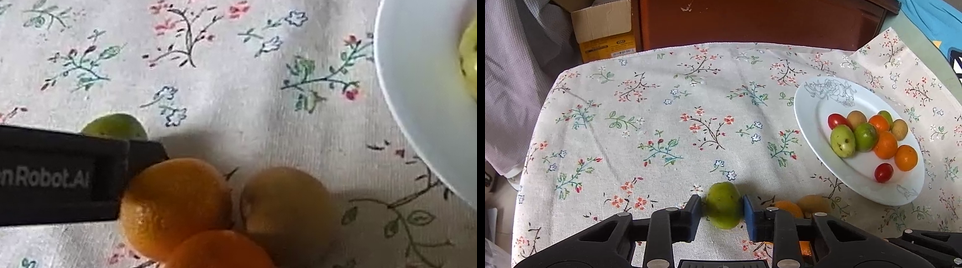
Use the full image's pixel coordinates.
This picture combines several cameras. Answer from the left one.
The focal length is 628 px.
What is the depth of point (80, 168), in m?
0.138
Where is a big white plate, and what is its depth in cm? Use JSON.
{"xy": [423, 89], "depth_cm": 19.4}
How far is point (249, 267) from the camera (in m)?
0.134
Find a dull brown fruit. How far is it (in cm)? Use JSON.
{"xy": [290, 213], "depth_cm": 16.8}
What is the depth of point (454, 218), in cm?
17.5
